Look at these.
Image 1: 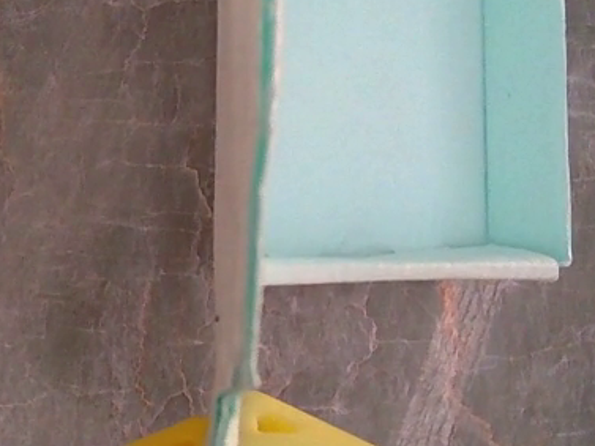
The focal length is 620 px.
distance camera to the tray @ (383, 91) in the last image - 0.227 m
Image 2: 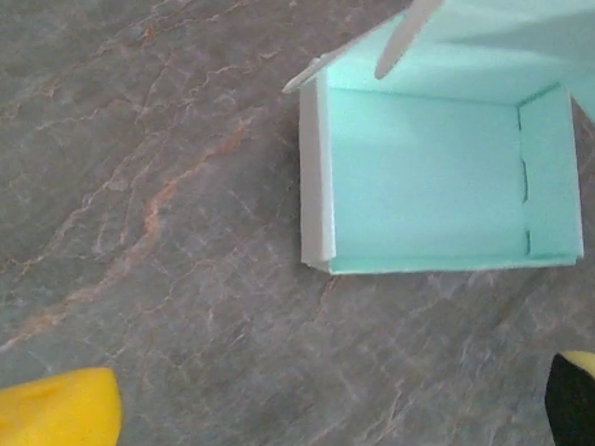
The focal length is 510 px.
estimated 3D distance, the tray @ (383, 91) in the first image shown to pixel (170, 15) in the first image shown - 0.080 m
